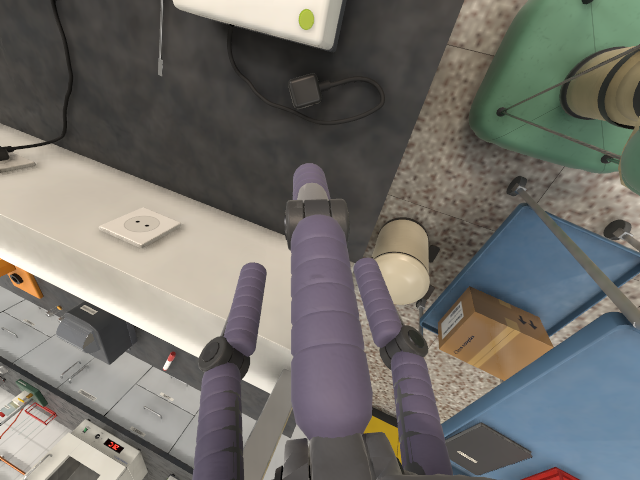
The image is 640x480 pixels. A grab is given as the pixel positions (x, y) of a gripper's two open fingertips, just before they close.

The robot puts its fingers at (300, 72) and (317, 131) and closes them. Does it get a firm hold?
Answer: Yes

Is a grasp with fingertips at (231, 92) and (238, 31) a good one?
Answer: No

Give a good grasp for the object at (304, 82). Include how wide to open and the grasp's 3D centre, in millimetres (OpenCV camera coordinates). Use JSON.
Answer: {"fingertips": [[304, 127], [321, 66]], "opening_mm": 81, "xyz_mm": [-11, -200, 380]}

